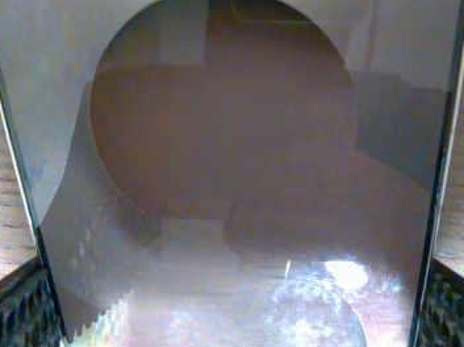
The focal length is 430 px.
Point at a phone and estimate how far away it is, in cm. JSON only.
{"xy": [224, 30], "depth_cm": 7.3}
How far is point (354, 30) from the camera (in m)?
0.07
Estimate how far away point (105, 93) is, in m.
0.08
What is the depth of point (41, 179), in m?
0.08
